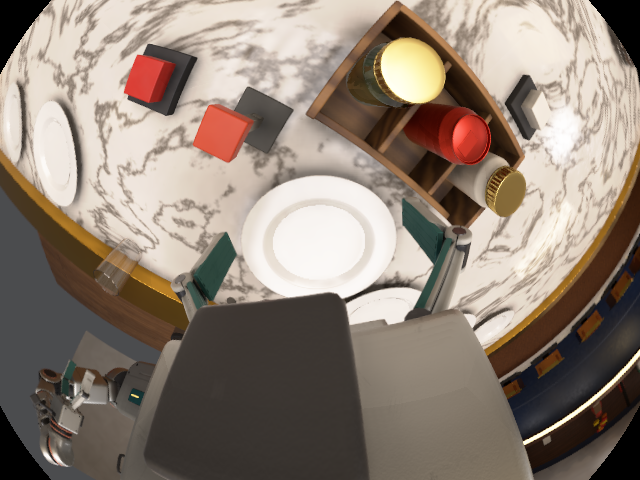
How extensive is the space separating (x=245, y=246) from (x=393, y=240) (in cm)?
24.5

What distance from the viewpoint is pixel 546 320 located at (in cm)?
180.4

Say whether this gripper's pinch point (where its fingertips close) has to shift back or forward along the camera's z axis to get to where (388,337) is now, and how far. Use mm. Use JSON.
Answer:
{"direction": "back", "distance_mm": 125}

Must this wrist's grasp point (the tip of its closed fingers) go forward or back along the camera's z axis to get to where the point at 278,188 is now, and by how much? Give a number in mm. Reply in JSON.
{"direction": "forward", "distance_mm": 115}

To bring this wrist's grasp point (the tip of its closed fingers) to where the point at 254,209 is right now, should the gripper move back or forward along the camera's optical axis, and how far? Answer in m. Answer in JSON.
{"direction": "forward", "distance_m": 0.132}

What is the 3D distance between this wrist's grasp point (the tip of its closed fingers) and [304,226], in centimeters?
17.1

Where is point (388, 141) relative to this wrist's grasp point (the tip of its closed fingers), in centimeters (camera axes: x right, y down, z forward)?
(7.7, -9.3, 3.2)

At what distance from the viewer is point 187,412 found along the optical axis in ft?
0.063

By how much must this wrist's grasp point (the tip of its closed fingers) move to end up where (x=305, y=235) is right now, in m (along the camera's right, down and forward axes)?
(-0.019, 0.003, 0.180)

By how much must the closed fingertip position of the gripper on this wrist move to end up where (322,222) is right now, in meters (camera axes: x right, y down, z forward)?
(0.009, -0.017, 0.167)

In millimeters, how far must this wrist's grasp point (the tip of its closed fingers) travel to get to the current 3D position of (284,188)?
138

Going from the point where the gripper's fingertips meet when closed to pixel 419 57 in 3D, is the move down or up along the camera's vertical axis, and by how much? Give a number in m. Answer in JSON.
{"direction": "up", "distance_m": 0.121}

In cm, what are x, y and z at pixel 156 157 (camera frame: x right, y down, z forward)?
(-25.9, -13.1, 25.9)

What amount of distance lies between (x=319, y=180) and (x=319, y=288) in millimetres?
215

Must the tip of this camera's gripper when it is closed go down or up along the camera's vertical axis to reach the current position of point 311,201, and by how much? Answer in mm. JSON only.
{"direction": "up", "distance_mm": 45}

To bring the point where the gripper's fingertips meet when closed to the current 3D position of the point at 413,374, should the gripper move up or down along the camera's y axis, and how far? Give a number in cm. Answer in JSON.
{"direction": "down", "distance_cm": 3.9}

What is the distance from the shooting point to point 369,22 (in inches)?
6.74

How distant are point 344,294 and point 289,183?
246mm

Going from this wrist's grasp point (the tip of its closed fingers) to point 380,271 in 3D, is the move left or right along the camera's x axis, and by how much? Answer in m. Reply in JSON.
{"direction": "right", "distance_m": 0.116}

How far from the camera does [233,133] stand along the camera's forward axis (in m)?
0.137
